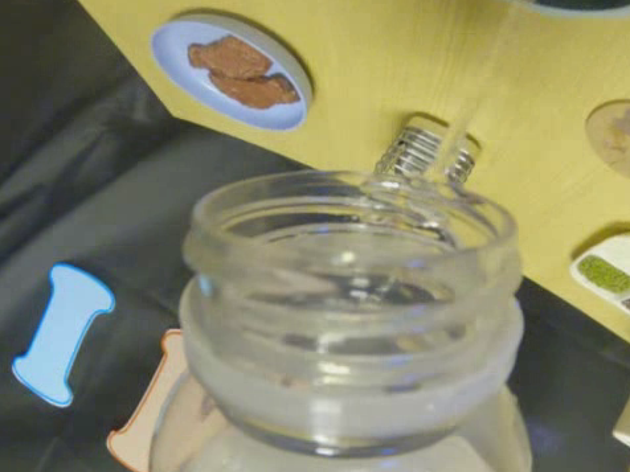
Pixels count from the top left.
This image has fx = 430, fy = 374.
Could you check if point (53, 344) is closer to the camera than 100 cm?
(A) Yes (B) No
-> A
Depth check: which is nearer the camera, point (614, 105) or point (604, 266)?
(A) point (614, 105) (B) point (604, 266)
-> A
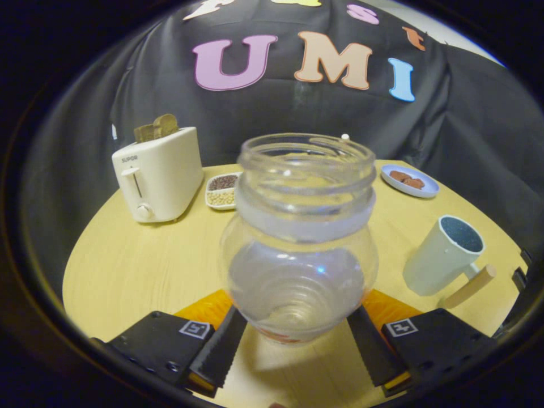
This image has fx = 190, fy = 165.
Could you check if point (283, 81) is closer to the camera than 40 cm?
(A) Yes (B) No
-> B
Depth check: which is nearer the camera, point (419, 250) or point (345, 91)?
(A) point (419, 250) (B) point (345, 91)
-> A
